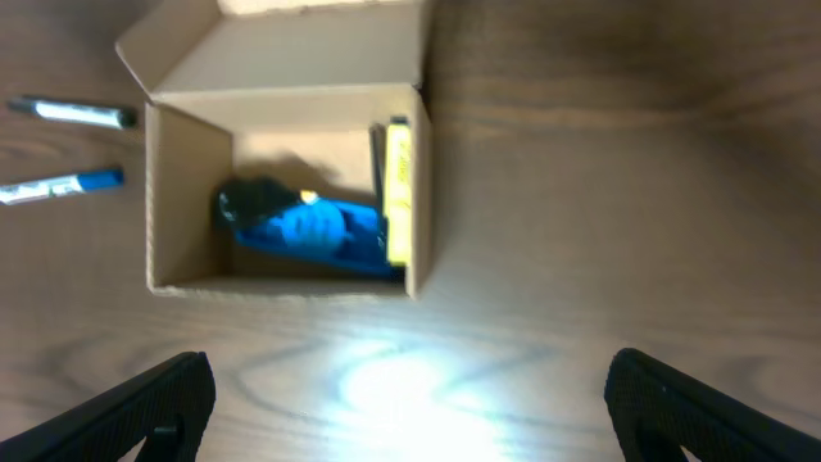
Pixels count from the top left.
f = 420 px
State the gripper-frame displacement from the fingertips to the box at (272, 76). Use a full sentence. The TCP reaches the box at (272, 76) after a tool-frame translation of 9.4 cm to the left, 4.8 cm up and 23.2 cm forward.
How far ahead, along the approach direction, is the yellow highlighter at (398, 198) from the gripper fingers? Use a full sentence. The remaining forward travel before the fingers are even with the yellow highlighter at (398, 198) is 21.9 cm.
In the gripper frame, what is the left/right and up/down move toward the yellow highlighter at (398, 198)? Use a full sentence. To center the yellow highlighter at (398, 198) on the tool axis, the gripper moves 0.8 cm to the left and 3.6 cm down.
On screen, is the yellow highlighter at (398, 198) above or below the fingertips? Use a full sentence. In the frame, the yellow highlighter at (398, 198) is above the fingertips.
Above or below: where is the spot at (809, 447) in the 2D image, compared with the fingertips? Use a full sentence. In the 2D image, the spot at (809, 447) is below the fingertips.
